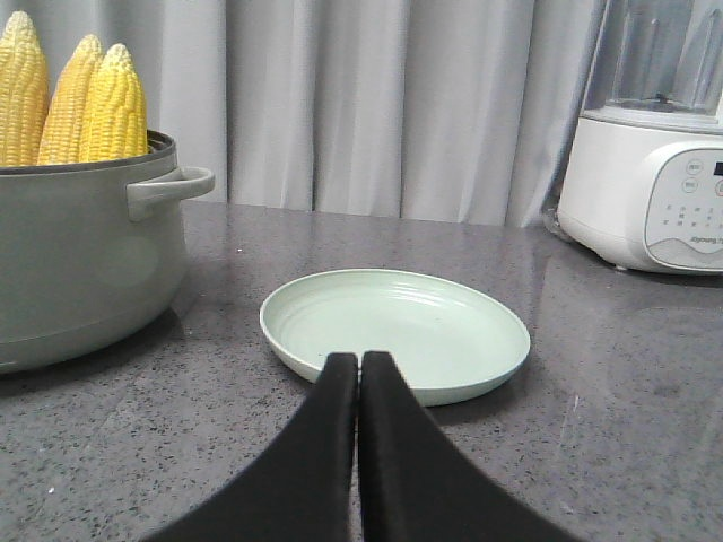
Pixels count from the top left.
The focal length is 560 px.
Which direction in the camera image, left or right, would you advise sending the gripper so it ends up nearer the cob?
Left.

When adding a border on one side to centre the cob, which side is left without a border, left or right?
Right.

